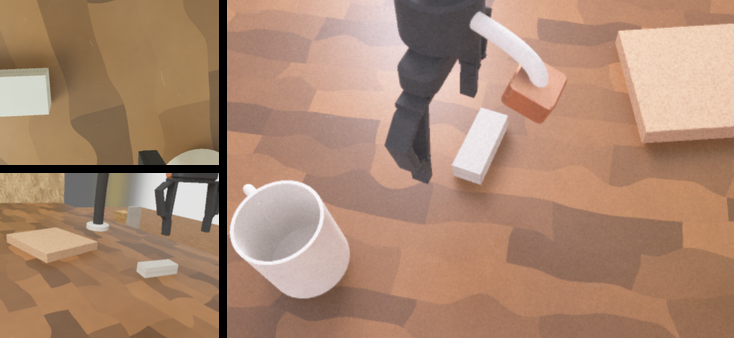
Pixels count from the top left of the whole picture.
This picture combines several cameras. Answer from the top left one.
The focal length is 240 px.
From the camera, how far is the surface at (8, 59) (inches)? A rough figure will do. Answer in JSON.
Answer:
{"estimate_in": 8}
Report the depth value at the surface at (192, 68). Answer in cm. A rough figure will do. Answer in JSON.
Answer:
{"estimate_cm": 23}
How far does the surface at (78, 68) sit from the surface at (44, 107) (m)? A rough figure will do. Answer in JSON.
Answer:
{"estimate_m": 0.05}
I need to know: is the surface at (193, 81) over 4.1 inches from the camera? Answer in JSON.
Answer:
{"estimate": true}
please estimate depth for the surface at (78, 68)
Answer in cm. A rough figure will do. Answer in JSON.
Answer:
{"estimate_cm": 22}
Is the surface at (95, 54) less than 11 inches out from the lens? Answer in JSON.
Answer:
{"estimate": true}
